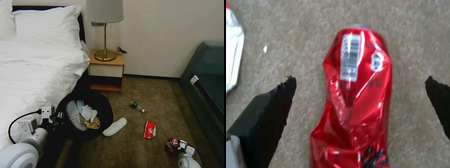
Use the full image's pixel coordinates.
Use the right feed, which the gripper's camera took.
Please tell me the depth of point <436, 97> as seen from the camera. Report lengths in inches. Use a full sentence. Answer: Point <436, 97> has a depth from the camera of 4.2 inches.
Checking: how far is point <242, 81> from point <284, 73>? Report lengths in inches. Use a full sentence. Answer: The vector from point <242, 81> to point <284, 73> has a length of 2.1 inches.
Which is more close to camera, point <297, 163> or point <242, 81>? Use a full sentence. Answer: Between point <297, 163> and point <242, 81>, the one more in the foreground is point <297, 163>.
Please verify whether the lens is less than 4 inches from point <415, 10>. Answer: No
Let me know the depth of point <284, 73>. Report lengths in inches. Use a full sentence. Answer: Point <284, 73> appears at a camera distance of 8.0 inches.
